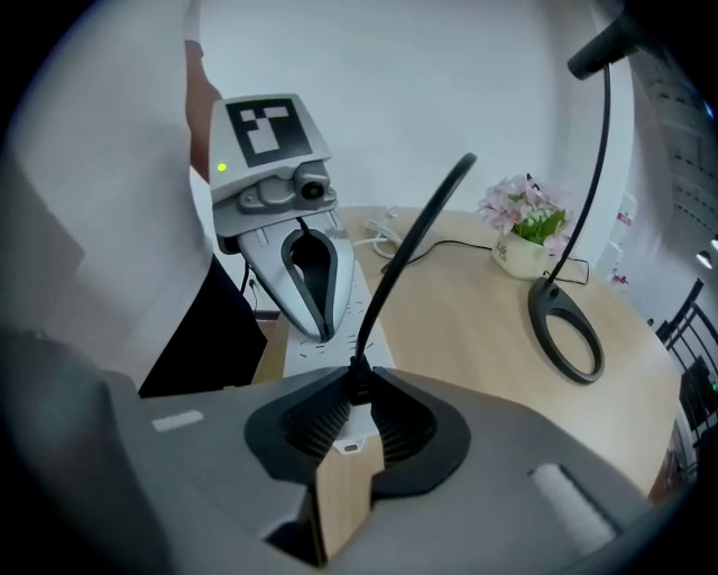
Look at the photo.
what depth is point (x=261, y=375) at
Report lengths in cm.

14.4 centimetres

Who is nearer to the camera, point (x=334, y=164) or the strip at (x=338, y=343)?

the strip at (x=338, y=343)

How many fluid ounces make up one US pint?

One US pint is made up of 16 US fluid ounces.

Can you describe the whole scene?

A gripper in the foreground pinches a thin, dark, flexible item above a light wood table with a rounded edge. To the left is a second, silver-grey gripper with a black-and-white square marker on it, and a person in pale clothing is beside it. On the right are a pot of pink flowers and a black desk lamp with a ring-shaped base, in front of a white wall.

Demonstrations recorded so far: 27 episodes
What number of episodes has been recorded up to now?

So far, 27 episodes have been recorded.

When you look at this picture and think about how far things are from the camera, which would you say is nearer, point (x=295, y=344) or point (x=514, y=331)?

point (x=295, y=344)

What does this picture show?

It shows a wrist-camera view of a gripper holding a thin black item over a light wooden table, with another gripper and a pot of flowers nearby.

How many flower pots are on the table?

One

